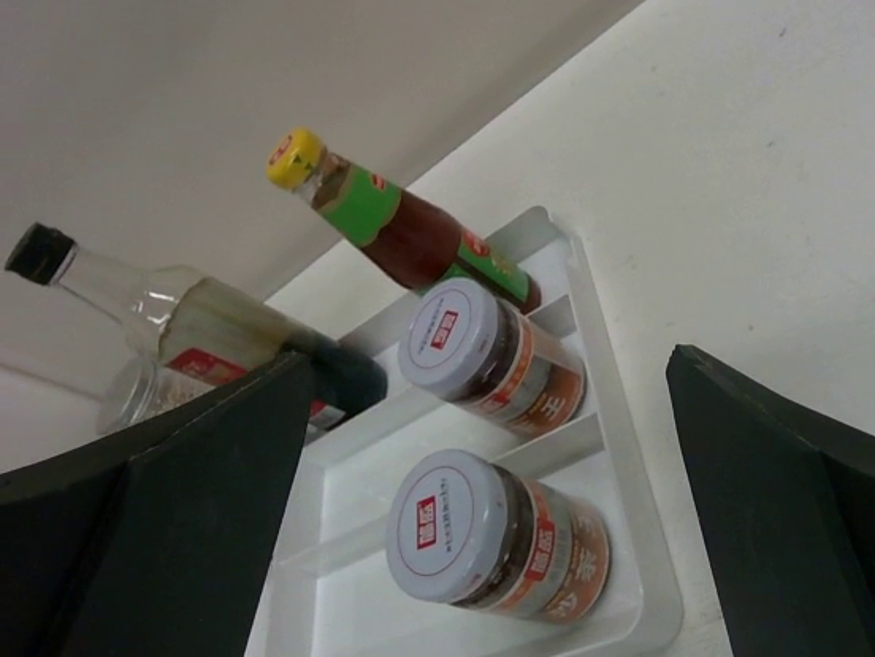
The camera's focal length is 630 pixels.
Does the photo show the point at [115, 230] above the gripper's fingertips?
Yes
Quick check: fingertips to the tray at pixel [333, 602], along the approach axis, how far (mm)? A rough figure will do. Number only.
22
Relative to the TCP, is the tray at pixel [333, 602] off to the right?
No
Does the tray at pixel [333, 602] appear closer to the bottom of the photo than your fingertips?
Yes
